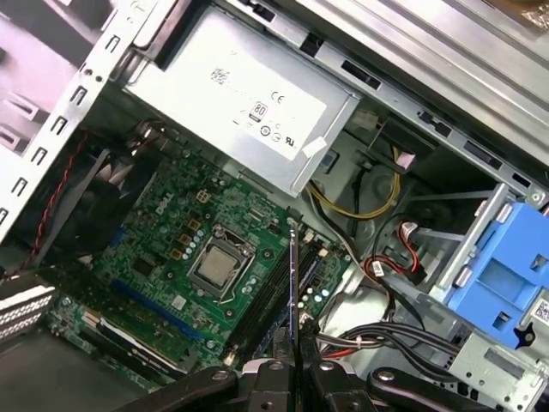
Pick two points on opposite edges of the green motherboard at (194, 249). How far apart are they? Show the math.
Actual span ≈ 24.2 cm
Edges: (119, 371), (239, 179)
Span in pixels = √((239 - 119)² + (371 - 179)²) = 226 px
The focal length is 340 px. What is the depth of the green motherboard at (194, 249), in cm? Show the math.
Depth = focal length × actual span / span in pixels = 340 × 24.2 / 226 = 36.4 cm
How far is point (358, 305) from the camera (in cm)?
37.8
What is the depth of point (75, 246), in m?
0.255
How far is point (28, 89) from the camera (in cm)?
36.6
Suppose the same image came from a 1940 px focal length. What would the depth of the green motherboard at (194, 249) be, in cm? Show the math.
Depth = focal length × actual span / span in pixels = 1940 × 24.2 / 226 = 207.7 cm
